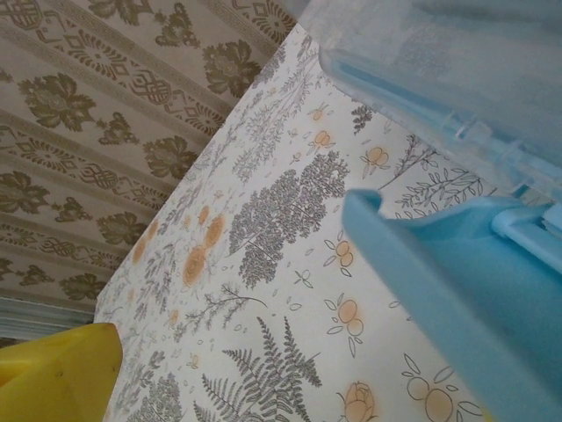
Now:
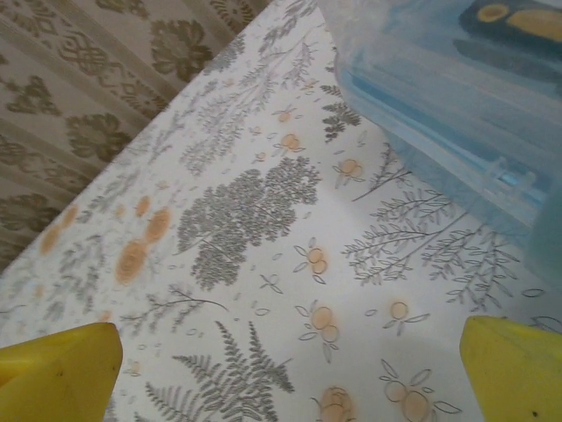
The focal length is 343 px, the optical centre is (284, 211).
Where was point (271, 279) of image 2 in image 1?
[304, 274]
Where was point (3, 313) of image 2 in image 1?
[109, 314]
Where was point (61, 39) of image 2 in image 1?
[133, 78]
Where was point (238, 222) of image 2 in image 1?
[277, 222]
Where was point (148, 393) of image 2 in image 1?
[204, 384]
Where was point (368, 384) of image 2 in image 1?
[390, 380]
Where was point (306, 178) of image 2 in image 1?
[336, 172]
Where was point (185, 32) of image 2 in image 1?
[233, 52]
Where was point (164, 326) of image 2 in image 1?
[217, 323]
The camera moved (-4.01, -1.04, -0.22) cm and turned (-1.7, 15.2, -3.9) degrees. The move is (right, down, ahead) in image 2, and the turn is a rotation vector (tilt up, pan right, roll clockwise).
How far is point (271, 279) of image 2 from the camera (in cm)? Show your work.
Same point in image 1: (304, 274)
Lens distortion: small
With the camera's turn undone = (304, 274) rotated by (1.7, -15.2, 3.9) degrees = (208, 263)
Shift in x = 208 - 271 = -63 px
Pixels from centre = 208 - 284 = -76 px
Depth = (focal length * move right - pixels from centre * move ahead) / shift = (343 * (-4.01) - (-76) * (-0.22)) / (-63) = (-1375.43 - 16.72) / (-63) = -1392.15 / (-63) = 22.1 cm
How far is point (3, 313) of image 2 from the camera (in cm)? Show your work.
Same point in image 1: (109, 314)
Lens distortion: small
With the camera's turn undone = (109, 314) rotated by (1.7, -15.2, 3.9) degrees = (-33, 305)
Shift in x = -33 - 3 = -36 px
Pixels from centre = -33 - 284 = -317 px
Depth = (focal length * move right - pixels from centre * move ahead) / shift = (343 * (-4.01) - (-317) * (-0.22)) / (-36) = (-1375.43 - 69.74) / (-36) = -1445.17 / (-36) = 40.1 cm
